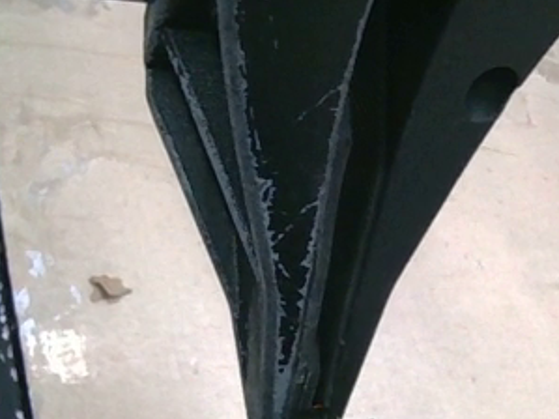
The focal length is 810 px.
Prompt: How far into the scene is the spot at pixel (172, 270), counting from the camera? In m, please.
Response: 0.356 metres

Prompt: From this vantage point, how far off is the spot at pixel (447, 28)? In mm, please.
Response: 104 millimetres

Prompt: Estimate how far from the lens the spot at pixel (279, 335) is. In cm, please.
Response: 13.5 centimetres

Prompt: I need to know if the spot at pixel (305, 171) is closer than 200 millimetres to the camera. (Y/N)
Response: Y

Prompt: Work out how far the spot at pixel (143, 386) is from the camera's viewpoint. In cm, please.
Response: 32.1 centimetres

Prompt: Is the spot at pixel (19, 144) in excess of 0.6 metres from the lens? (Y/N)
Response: N

